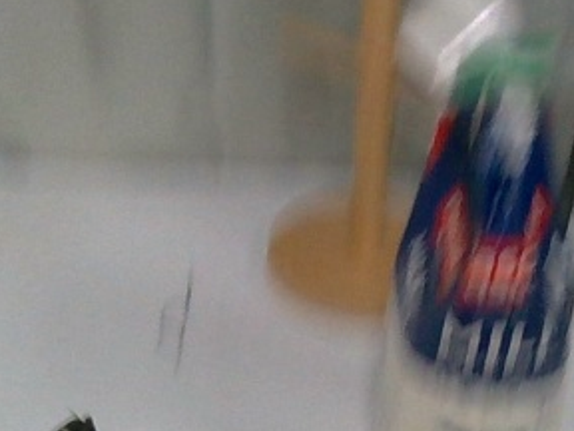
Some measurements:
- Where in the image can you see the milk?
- (x=481, y=268)
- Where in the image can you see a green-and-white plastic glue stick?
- not visible
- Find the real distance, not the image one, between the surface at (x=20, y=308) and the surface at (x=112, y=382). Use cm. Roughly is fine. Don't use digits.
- nine centimetres
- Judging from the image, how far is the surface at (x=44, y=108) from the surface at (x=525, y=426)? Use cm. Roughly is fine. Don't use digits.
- forty-one centimetres
